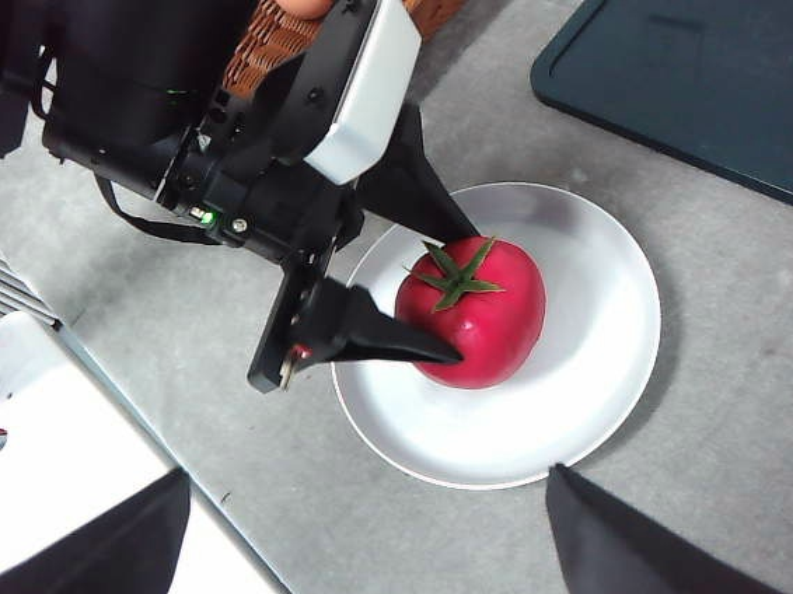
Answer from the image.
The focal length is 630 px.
Q1. Please report the left/right offset of the white plate at <495, 437> from the gripper.
Options: 2.7 inches left | 2.7 inches right
A1. 2.7 inches right

Q2. The white plate at <495, 437> — how far ahead of the fingertips along the approach axis?
Options: 7.6 inches | 22.0 inches | 13.0 inches
A2. 7.6 inches

Q3. Which direction and how far sideways to align the fingertips with the glossy red tomato at <474, 293>?
Options: 1.9 inches right | 1.9 inches left
A3. 1.9 inches right

